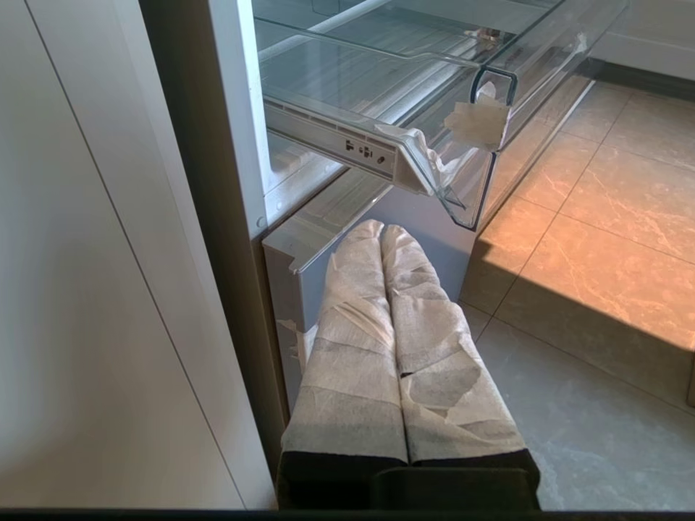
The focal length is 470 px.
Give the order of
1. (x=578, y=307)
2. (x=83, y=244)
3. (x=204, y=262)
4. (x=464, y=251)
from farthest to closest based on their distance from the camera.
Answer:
(x=578, y=307)
(x=464, y=251)
(x=204, y=262)
(x=83, y=244)

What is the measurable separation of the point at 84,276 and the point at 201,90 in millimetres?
167

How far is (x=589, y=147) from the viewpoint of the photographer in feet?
6.765

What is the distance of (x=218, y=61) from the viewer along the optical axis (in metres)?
0.345

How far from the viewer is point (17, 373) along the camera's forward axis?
335 mm

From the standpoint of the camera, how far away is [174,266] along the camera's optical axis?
0.427m

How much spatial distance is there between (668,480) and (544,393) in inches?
12.37

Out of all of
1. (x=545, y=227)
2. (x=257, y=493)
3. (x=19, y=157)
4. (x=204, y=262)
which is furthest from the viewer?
(x=545, y=227)

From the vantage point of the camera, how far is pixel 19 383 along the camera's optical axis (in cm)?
33.9

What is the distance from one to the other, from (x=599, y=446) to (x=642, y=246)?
32.11 inches

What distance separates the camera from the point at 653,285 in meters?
1.522

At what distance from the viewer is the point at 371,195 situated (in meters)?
0.539

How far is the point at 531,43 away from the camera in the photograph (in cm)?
35.3

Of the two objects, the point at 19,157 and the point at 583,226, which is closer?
the point at 19,157

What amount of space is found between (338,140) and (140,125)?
17.3cm

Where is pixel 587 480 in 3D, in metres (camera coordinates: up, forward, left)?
(-0.508, 1.095, -0.554)

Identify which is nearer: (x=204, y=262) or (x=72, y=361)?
(x=72, y=361)

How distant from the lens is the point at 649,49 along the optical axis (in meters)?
0.655

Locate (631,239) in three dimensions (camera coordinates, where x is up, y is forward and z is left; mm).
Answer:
(75, 1671, -991)

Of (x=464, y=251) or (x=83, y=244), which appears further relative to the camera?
(x=464, y=251)

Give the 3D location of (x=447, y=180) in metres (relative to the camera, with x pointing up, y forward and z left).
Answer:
(0.068, 0.405, -0.084)

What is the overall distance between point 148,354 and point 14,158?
232mm

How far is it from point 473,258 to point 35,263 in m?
1.412
